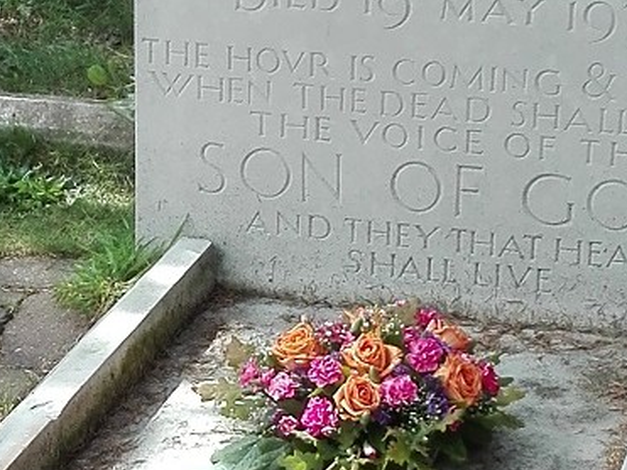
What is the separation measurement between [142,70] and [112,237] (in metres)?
0.48

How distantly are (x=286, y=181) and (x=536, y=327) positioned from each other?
2.13 ft

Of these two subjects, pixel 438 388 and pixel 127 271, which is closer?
pixel 438 388

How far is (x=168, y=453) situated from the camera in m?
3.81

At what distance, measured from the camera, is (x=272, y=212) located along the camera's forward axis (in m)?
4.53

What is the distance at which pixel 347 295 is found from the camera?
454cm

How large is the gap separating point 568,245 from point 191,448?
3.43 ft

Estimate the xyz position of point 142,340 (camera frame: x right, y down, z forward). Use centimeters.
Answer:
(-36, 22, 415)

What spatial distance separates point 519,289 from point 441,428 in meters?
0.86

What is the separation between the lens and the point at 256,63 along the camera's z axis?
442 centimetres

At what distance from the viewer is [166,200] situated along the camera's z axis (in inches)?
181

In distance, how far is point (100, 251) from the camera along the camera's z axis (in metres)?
4.76

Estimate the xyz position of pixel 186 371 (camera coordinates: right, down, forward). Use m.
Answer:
(-0.27, 0.29, 4.17)

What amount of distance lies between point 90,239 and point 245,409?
1.15 meters

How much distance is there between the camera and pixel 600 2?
421 centimetres

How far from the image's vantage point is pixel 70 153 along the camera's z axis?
520 centimetres

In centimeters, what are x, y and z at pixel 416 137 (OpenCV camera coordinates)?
(23, -22, 439)

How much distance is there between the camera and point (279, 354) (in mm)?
3740

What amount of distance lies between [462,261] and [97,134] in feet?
3.91
